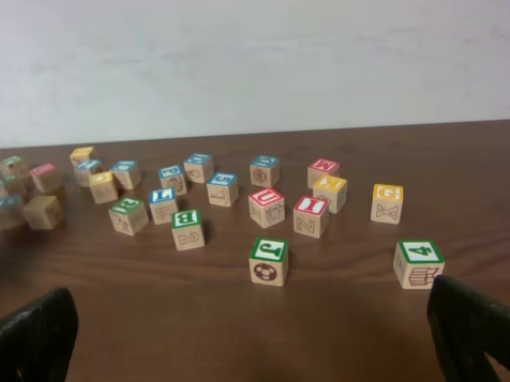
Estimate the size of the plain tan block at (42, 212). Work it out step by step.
True span ≈ 4.5 cm
Endpoints: (35, 197), (51, 228)
Apparent span = √((51 − 35)² + (228 − 197)²) = 35 px
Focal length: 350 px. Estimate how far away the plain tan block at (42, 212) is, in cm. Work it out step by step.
Distance from the camera = focal length × true span ÷ apparent span = 350 × 4.5 ÷ 35 = 45.0 cm
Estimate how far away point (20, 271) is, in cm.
36.7
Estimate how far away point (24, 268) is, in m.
0.370
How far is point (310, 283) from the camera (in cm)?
31.6
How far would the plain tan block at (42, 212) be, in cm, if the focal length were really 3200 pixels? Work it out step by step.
Distance from the camera = focal length × true span ÷ apparent span = 3200 × 4.5 ÷ 35 = 411.4 cm
